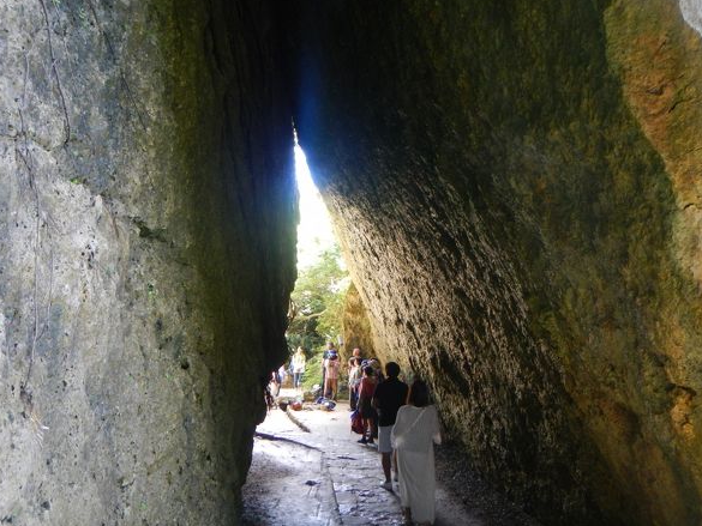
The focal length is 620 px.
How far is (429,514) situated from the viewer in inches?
238

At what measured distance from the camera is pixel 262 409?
24.8ft

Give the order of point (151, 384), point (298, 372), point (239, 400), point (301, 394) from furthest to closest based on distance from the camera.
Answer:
point (298, 372) > point (301, 394) > point (239, 400) > point (151, 384)

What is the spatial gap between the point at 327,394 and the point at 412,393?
1129 centimetres

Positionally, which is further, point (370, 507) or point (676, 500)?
point (370, 507)

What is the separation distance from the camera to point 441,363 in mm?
8752

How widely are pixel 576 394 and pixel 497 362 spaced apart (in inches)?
74.7

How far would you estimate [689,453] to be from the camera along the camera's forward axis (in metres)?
3.47

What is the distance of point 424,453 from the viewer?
20.4 ft

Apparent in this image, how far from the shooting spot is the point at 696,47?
3036 millimetres

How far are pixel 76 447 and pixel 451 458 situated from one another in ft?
24.1

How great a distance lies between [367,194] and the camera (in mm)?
7507

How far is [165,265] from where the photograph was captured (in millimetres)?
3259

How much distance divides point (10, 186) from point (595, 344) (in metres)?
3.48

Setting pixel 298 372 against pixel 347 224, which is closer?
pixel 347 224

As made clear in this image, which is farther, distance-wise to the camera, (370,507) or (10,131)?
(370,507)

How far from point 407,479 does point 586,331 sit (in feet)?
9.34

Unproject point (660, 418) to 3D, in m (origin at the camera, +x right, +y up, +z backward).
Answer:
(1.84, -0.93, -3.64)

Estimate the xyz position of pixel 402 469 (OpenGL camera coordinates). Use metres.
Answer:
(0.52, -2.07, -6.20)

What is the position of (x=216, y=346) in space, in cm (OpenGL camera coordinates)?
(-91, -57, -422)

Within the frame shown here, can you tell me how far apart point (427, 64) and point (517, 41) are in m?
0.93

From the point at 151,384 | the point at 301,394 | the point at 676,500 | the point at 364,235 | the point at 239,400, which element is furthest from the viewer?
the point at 301,394

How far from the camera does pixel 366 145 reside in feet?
21.6
